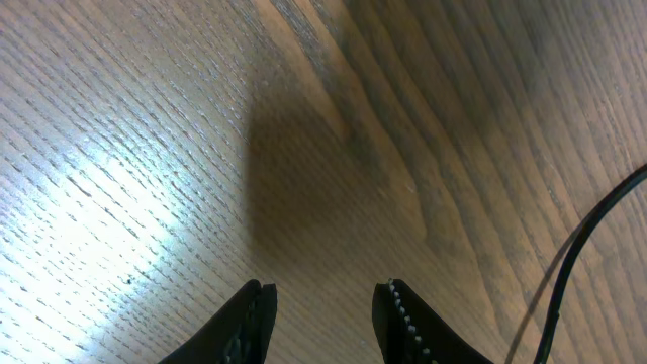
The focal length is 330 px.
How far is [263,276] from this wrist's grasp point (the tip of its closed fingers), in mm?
47

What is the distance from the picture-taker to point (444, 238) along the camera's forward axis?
0.496 ft

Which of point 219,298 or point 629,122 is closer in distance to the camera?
point 219,298

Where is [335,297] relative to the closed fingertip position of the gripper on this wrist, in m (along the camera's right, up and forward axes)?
(0.005, -0.018, 0.051)

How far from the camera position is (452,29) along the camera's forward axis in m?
0.127

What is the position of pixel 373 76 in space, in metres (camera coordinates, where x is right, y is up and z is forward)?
(0.018, 0.040, 0.125)

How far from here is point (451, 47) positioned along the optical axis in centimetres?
12.9

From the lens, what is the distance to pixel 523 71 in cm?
13.9

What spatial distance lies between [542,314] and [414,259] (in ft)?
0.303

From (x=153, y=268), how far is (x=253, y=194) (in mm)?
47

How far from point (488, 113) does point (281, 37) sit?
0.300 ft

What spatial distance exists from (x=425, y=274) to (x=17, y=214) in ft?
0.524

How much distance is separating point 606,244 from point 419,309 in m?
0.166

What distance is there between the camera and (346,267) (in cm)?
14.3

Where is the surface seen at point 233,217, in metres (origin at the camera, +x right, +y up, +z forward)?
(-0.036, -0.014, 0.126)

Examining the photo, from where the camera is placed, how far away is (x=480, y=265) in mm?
160

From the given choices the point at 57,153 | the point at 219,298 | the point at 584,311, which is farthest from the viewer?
the point at 584,311

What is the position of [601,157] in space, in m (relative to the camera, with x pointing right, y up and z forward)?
(0.136, 0.013, 0.161)

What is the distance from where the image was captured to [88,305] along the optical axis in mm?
122

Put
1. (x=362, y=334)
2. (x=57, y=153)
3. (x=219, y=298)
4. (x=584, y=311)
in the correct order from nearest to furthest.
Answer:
(x=57, y=153)
(x=219, y=298)
(x=362, y=334)
(x=584, y=311)

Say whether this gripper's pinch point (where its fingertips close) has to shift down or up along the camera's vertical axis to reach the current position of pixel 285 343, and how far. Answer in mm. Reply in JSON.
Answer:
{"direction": "down", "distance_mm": 38}

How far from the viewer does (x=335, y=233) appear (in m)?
0.138

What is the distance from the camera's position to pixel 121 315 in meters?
0.126

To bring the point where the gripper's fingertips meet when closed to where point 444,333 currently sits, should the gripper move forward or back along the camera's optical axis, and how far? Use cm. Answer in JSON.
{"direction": "back", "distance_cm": 2.9}

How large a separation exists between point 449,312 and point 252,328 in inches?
4.69

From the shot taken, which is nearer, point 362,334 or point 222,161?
point 222,161

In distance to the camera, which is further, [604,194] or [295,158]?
[604,194]
